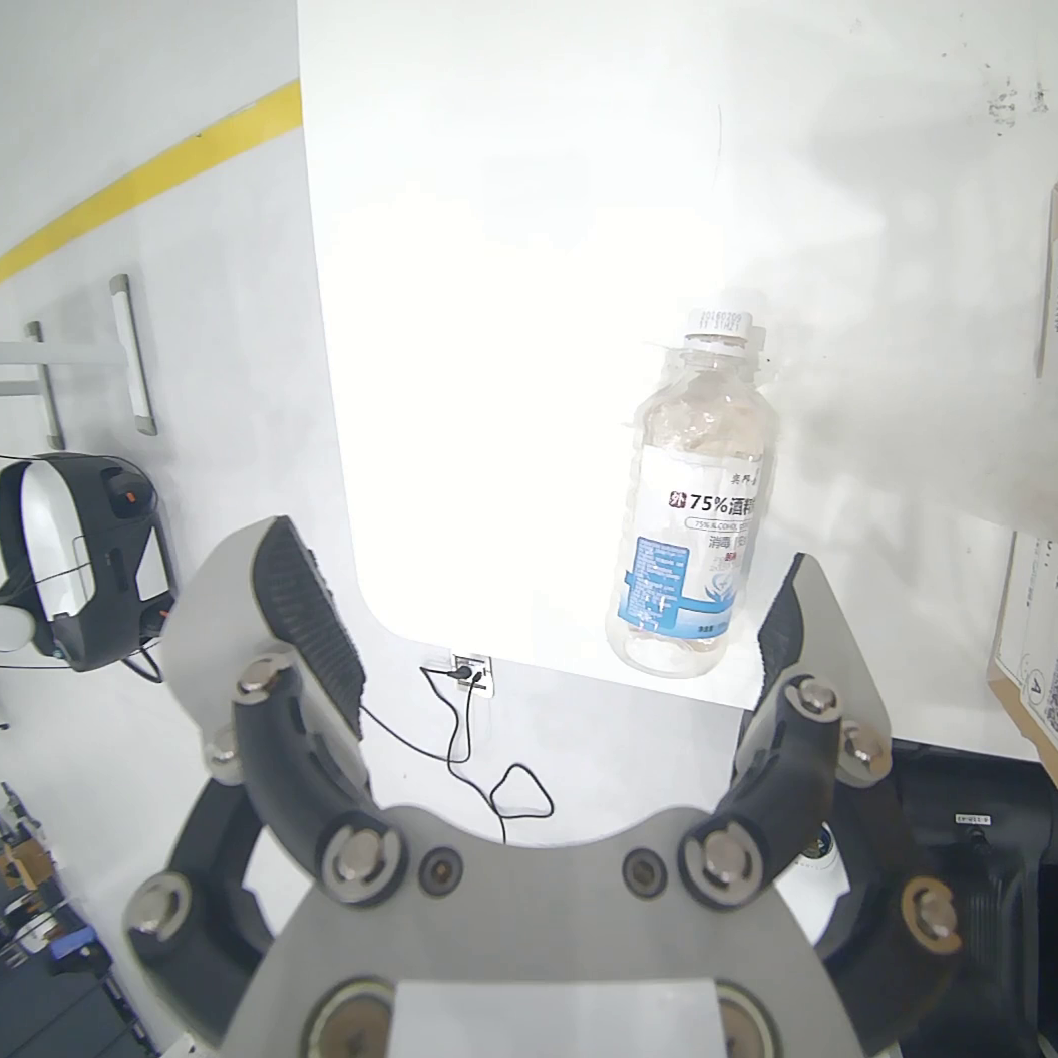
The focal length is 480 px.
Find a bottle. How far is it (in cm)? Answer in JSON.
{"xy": [690, 509], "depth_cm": 22.0}
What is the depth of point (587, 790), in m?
1.10
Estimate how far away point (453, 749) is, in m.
1.23
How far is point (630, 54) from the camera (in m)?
0.23
